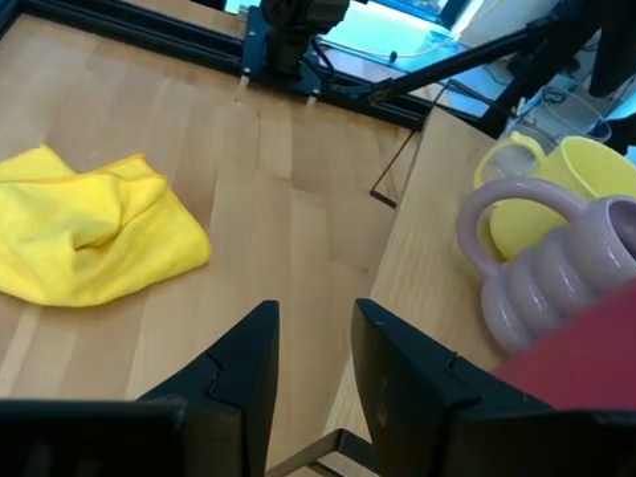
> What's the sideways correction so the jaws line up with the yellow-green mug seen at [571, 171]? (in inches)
Around 7.3 in to the right.
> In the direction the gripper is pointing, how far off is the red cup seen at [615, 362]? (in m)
About 0.053 m along the axis.
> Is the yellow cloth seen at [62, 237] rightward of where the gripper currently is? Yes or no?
No
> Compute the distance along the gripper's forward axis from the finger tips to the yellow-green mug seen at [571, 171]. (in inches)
The yellow-green mug seen at [571, 171]: 7.4 in.
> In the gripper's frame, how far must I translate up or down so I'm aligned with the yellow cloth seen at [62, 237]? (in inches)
It's 2.2 in down.
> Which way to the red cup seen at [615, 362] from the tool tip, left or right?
The red cup seen at [615, 362]? right.
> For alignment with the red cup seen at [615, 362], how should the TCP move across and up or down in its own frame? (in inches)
It's 5.1 in to the right and 2.0 in down in the gripper's frame.
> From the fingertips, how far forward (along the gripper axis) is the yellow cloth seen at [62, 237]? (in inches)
Roughly 8.8 in ahead of the tips.
